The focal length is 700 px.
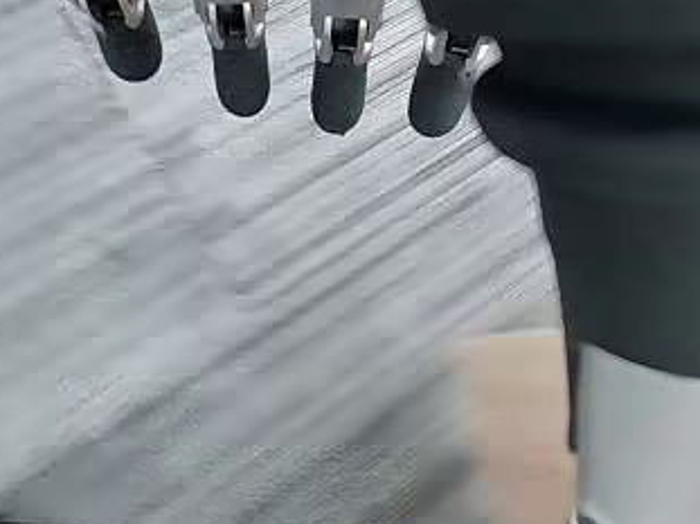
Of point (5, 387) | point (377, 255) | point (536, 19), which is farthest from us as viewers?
point (377, 255)

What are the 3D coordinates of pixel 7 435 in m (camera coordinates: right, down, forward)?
(-0.272, 0.137, 0.526)

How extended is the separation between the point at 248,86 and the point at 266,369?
0.434 meters

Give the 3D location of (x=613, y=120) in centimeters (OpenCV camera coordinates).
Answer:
(2.0, -1.1, 5.8)

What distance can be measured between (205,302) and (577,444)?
529 millimetres

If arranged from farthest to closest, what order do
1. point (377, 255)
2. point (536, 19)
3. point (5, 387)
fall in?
point (377, 255) → point (5, 387) → point (536, 19)

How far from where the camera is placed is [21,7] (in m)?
0.586

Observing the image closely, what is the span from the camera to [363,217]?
2.111ft

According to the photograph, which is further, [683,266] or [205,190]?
[205,190]

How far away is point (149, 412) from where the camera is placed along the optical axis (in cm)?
56.0

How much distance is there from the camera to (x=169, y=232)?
590 millimetres

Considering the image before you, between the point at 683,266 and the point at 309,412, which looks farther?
the point at 309,412

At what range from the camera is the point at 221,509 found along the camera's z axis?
565mm

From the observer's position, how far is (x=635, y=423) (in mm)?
71

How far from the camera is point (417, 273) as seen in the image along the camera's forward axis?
0.650 metres

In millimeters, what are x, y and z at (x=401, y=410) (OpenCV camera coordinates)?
(45, 133, 625)

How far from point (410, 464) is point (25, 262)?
372mm

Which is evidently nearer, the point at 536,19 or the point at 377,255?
the point at 536,19

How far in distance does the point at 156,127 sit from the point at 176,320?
6.67 inches

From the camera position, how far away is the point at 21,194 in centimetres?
56.0

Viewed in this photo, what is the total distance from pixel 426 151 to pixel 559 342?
237 millimetres

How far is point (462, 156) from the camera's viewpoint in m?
0.683

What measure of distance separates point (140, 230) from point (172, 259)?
0.118 feet
